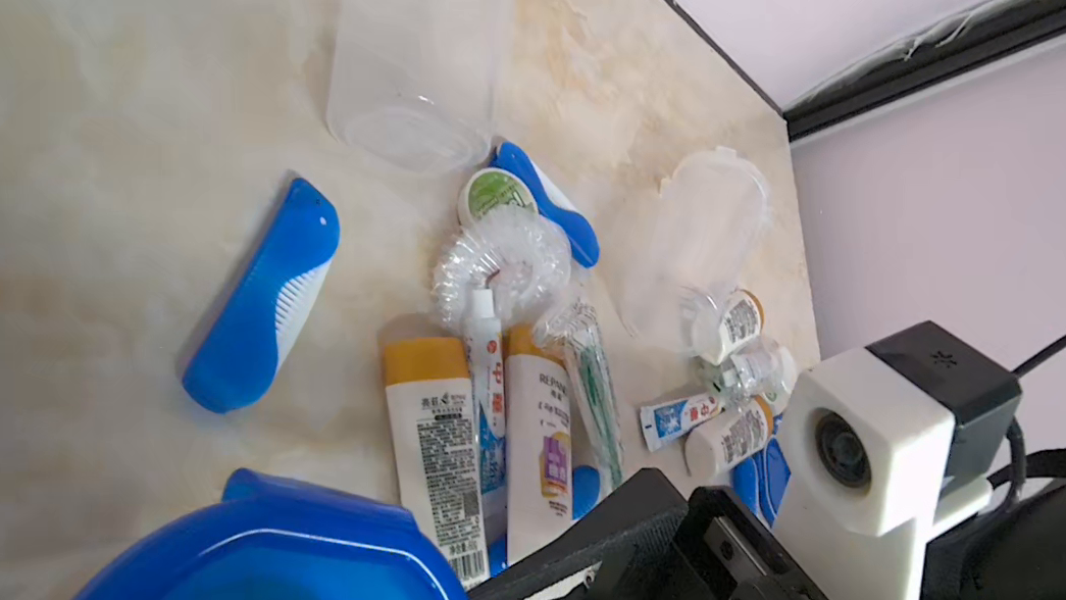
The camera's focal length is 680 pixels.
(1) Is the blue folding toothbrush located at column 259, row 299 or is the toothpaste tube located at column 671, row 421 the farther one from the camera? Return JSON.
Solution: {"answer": "toothpaste tube"}
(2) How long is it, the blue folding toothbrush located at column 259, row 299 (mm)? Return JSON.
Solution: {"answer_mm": 95}
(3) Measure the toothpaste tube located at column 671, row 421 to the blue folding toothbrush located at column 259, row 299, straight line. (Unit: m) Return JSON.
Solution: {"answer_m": 0.300}
